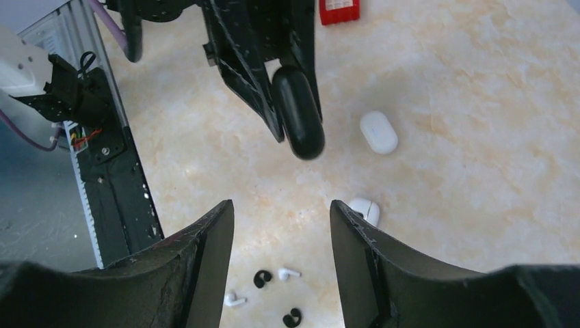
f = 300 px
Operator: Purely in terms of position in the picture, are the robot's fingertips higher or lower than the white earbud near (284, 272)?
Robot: higher
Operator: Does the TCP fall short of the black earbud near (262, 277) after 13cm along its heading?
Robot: nope
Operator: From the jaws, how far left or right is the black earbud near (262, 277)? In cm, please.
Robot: 3.6 to the left
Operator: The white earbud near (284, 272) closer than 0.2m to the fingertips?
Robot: nope
